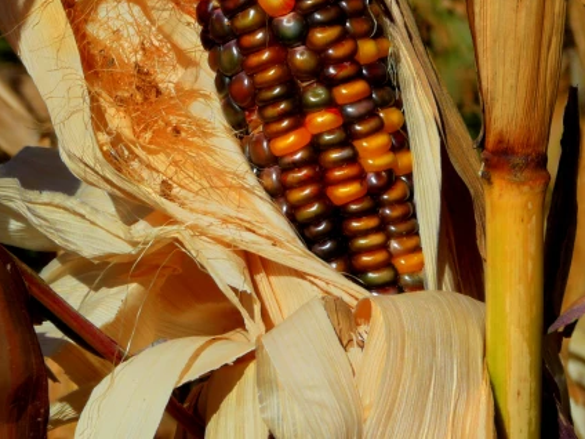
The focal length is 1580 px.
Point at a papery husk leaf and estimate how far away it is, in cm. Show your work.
Location: (424, 367)
Endpoints: (406, 294), (440, 435)
Apparent size = √((440 − 406)² + (435 − 294)²) = 145 px
True size ≈ 3.7 cm
Depth = focal length × true size ÷ apparent size = 1580 × 3.7 ÷ 145 = 40.3 cm
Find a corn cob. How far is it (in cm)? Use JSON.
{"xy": [309, 79], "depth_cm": 45.1}
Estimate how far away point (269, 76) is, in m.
0.447
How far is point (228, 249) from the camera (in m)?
0.451
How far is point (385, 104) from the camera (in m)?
0.454
